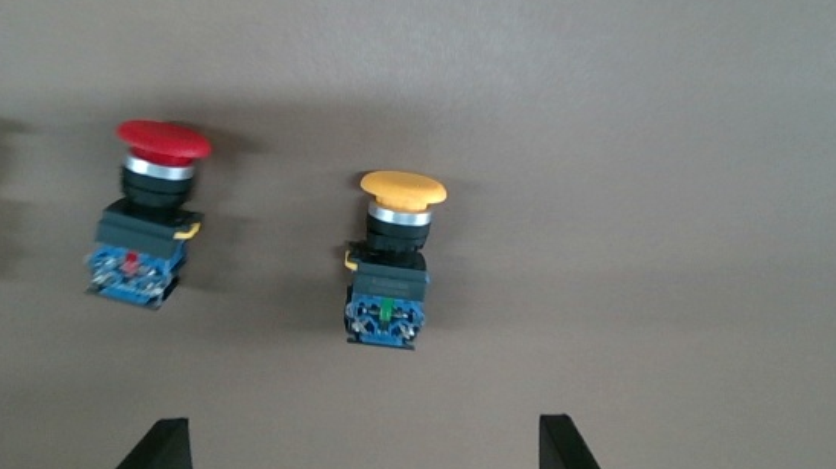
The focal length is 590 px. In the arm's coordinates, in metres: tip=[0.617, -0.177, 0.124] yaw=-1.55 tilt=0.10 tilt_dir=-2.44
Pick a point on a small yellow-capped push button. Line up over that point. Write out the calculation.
Small yellow-capped push button: pixel (398, 190)
Spot straight below the gripper: (362, 296)
Gap right in the picture ~ 0.017 m
Gap up in the picture ~ 0.049 m
Picture right, in the arm's axes = (cos(yaw), sin(yaw)) = (cos(-1.55), sin(-1.55)) = (0.021, -1.000)
Picture up, in the arm's axes = (-sin(yaw), cos(yaw)) = (1.000, 0.021)
Move = gap right * picture right + gap up * picture up = 0.017 * (0.021, -1.000) + 0.049 * (1.000, 0.021) = (0.049, -0.016) m
Goal = tip + move = (0.617, -0.177) + (0.049, -0.016) = (0.666, -0.193) m
Length of the move = sqrt(0.049**2 + (-0.016)**2) = 0.052 m
Lined up before the move (within 0.02 m)? 0.052 >= 0.02, so no
